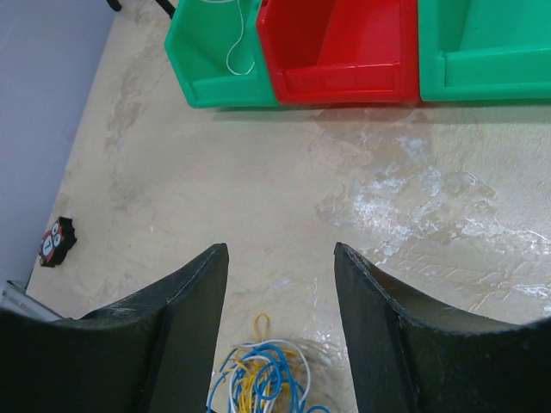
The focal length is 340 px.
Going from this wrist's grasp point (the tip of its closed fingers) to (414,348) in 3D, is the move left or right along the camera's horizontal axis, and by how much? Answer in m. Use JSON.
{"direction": "right", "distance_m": 0.025}

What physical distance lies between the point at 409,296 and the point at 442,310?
12 millimetres

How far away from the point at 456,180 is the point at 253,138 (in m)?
0.193

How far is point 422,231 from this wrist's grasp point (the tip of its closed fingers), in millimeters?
126

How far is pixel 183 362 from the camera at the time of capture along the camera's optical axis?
8.5 centimetres

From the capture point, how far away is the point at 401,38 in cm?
20.7

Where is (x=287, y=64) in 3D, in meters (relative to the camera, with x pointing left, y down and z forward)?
(-0.004, -0.121, 0.279)

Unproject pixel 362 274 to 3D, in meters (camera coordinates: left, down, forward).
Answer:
(-0.024, 0.019, 0.103)

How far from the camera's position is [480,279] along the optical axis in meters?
0.204

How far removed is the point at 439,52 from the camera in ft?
0.655

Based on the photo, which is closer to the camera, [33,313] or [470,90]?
[470,90]

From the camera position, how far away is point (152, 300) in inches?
3.28

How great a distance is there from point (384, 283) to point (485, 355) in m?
0.052

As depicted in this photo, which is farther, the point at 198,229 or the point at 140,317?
the point at 198,229

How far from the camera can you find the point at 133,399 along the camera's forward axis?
6.3 cm

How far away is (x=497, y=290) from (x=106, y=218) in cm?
45.3

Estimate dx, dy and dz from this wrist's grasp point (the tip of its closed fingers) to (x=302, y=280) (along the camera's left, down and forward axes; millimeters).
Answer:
(-18, 37, 123)

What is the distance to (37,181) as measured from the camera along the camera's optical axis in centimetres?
59.0

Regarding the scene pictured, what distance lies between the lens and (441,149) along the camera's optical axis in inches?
9.29

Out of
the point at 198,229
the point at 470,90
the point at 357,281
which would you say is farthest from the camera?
the point at 198,229

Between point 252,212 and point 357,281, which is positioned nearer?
point 357,281

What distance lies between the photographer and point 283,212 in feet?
0.978

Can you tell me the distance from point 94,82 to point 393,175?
579 mm

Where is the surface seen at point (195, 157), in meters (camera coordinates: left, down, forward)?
(0.099, -0.062, 0.385)

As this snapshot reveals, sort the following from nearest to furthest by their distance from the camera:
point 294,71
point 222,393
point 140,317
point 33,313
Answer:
1. point 140,317
2. point 294,71
3. point 222,393
4. point 33,313

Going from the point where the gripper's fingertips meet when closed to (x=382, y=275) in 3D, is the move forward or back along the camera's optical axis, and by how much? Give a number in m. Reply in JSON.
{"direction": "back", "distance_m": 0.046}

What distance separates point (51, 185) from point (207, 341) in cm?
64.0
